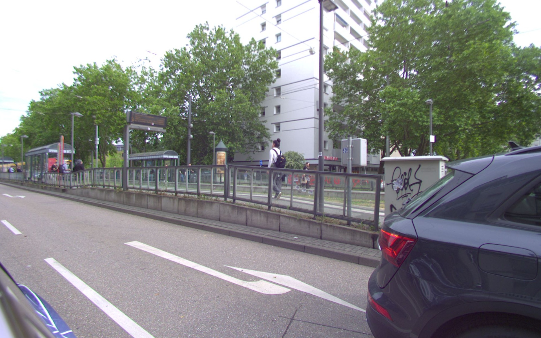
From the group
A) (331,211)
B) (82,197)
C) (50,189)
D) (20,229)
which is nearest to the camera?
(331,211)

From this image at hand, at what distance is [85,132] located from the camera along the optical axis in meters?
50.1

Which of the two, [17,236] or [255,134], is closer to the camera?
[17,236]

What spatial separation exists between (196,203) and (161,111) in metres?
30.5

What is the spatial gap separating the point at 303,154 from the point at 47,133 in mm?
55371

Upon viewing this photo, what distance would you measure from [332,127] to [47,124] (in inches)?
1975

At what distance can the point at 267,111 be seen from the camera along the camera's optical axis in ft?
148

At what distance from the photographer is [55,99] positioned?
5144 centimetres

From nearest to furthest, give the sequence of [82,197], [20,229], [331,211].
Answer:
1. [331,211]
2. [20,229]
3. [82,197]

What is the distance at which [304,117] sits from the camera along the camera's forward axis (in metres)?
40.3

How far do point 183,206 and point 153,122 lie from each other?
5.53 m

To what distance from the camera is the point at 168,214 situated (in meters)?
8.63

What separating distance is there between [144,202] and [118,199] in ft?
7.75

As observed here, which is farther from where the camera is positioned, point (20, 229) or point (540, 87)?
point (540, 87)

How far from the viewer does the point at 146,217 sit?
348 inches

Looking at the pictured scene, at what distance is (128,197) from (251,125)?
31662 millimetres

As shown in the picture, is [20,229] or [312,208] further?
[20,229]

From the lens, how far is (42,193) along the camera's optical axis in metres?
18.4

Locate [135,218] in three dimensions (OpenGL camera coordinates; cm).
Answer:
(-411, -154, -885)

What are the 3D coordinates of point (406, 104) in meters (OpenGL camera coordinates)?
(12.09, 5.37, -24.21)

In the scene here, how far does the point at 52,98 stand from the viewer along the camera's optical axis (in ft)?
166

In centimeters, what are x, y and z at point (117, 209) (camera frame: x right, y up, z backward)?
(-544, -147, -1031)

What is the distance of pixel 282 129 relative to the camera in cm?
4294
